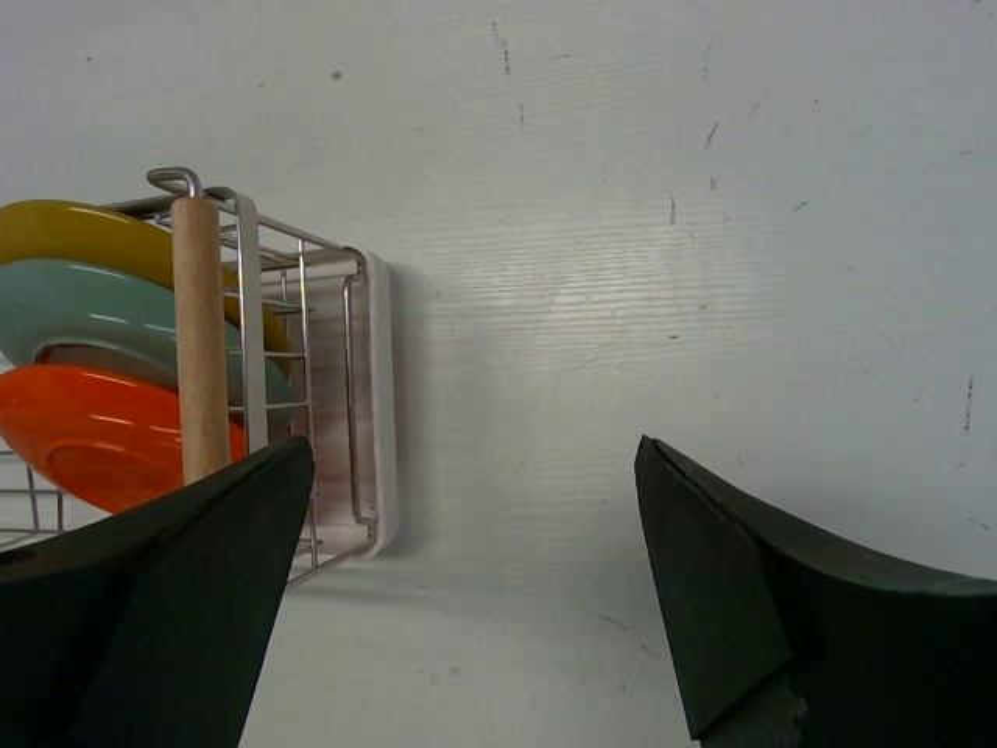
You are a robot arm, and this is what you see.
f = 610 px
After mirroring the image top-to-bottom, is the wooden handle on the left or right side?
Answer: Left
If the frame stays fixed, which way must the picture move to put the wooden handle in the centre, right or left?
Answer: Right
